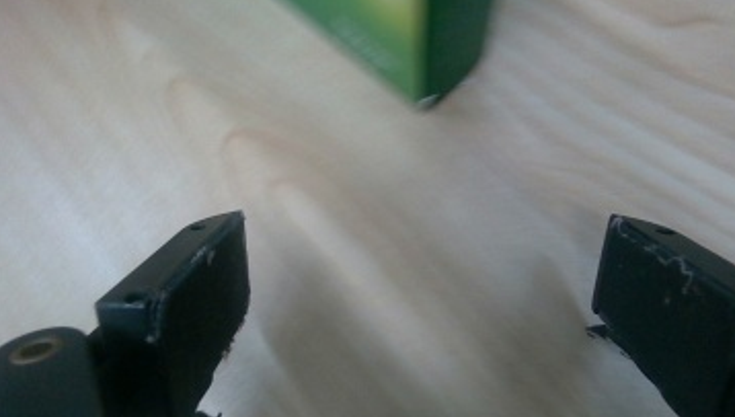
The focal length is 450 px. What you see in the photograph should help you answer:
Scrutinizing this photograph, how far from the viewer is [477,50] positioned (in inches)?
5.08

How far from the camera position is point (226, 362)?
10.9cm

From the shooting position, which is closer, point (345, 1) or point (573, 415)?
point (573, 415)

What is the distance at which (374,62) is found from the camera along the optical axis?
131 mm

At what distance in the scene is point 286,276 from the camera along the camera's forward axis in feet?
0.38

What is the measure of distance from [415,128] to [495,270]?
0.150 feet

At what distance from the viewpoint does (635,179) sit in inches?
4.61

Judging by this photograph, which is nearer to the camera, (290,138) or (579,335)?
(579,335)

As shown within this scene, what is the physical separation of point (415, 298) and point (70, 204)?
0.10 m

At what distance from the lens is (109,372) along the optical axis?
62 millimetres

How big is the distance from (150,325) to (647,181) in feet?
0.39

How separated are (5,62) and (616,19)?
7.78 inches

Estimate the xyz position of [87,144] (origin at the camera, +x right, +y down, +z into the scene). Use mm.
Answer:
(-84, -19, 136)

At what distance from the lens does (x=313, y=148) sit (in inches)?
5.05

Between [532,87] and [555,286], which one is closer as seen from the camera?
[555,286]

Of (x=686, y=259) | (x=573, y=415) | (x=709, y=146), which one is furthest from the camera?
(x=709, y=146)

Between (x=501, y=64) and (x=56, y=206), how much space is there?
0.14 metres

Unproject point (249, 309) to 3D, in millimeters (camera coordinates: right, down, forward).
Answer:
(-30, 25, 113)

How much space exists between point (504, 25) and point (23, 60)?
157 mm

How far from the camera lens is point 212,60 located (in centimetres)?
14.3

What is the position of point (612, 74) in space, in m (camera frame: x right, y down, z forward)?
(0.072, -0.039, 0.129)

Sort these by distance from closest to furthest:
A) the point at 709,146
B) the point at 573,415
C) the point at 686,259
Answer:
the point at 686,259
the point at 573,415
the point at 709,146

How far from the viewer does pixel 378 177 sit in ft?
0.41
